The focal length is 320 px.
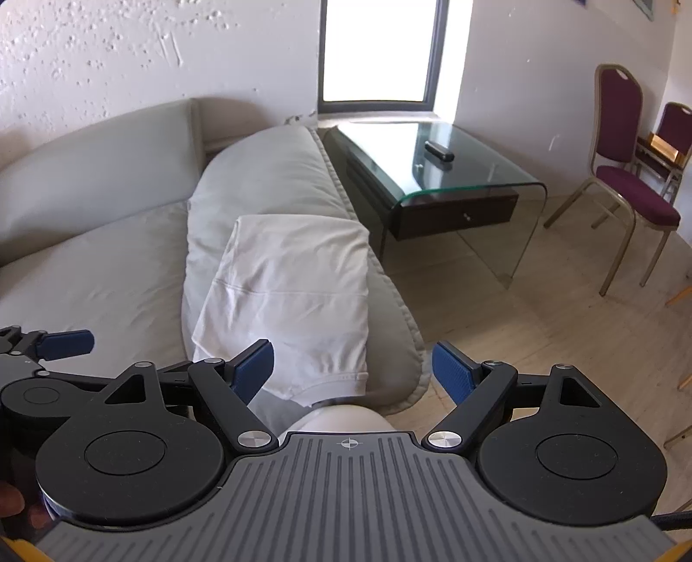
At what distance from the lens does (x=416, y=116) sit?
100.0cm

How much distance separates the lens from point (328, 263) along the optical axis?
0.384 m

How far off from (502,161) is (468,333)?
49.8 cm

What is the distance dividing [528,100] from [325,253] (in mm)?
1142

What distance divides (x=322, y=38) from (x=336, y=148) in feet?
1.110

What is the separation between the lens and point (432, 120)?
0.984m

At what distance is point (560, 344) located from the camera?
829 mm

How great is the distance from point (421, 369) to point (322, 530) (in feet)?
1.031

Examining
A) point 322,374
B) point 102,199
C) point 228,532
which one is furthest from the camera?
point 102,199

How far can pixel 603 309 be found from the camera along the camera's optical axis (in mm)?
929

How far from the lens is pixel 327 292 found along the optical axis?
35.5 centimetres

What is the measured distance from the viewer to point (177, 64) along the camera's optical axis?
1.946ft

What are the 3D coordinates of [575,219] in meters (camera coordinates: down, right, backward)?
(-0.312, 1.165, -1.356)

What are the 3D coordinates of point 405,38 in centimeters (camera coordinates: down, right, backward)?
(-77.3, 17.7, -81.1)

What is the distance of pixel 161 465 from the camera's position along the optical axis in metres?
0.045

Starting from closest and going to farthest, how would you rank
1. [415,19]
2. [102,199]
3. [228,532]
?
[228,532], [102,199], [415,19]

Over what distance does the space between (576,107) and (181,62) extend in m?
1.550

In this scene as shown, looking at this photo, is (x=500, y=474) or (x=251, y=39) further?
(x=251, y=39)

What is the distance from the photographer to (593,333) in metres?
0.855

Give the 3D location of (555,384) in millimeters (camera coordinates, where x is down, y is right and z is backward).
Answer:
(29, 56, -72)

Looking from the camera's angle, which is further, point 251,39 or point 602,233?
point 602,233

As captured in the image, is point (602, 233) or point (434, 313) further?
point (602, 233)

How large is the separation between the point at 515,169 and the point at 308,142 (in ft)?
1.794
